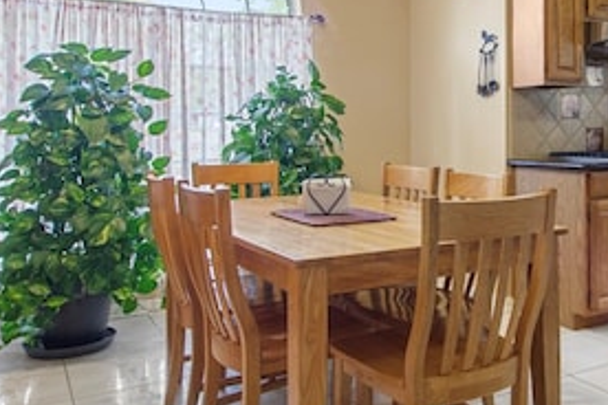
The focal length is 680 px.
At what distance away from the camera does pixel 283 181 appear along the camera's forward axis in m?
4.02

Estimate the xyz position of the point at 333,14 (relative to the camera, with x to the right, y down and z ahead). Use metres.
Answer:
(0.22, -1.31, 4.70)

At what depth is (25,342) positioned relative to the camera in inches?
145

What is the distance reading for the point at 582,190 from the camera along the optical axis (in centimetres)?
349

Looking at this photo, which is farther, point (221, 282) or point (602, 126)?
point (602, 126)

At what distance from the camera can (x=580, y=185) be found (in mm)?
3502

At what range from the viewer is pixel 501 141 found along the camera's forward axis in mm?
4075

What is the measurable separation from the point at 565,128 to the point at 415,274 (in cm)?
272

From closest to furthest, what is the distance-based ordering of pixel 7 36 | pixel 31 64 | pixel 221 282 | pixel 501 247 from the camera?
pixel 501 247 < pixel 221 282 < pixel 31 64 < pixel 7 36

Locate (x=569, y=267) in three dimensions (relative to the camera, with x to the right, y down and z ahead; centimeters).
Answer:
(149, 37, 362)

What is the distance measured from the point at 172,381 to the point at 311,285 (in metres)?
1.29

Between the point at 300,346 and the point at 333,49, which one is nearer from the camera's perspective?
the point at 300,346

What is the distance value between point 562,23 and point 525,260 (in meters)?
2.53

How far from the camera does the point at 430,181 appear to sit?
9.60ft

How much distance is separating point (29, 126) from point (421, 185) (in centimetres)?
185

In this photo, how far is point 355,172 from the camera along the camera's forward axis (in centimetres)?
485

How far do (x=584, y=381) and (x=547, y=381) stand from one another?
2.94 ft

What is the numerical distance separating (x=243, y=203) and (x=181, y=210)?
0.82 metres

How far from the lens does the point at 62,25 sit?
412cm

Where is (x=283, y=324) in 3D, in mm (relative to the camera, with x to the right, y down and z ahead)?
(-51, 400, 2342)

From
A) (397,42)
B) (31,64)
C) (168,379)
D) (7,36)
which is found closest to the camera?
(168,379)

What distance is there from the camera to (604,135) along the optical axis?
428cm

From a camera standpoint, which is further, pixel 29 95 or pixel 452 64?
pixel 452 64
